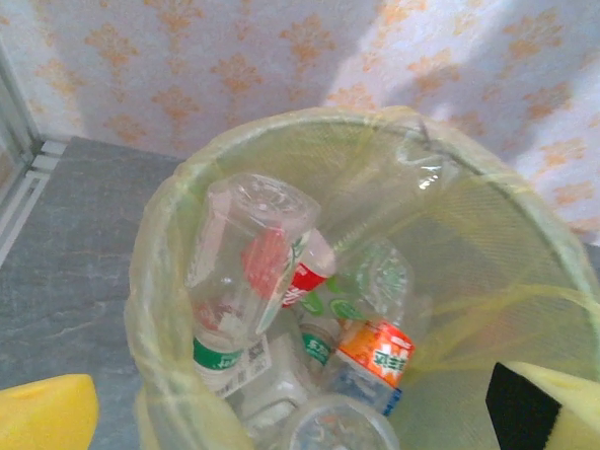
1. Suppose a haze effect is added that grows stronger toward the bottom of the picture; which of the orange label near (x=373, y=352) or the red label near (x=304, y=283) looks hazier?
the orange label
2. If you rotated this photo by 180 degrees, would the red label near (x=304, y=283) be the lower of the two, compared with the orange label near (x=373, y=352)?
yes
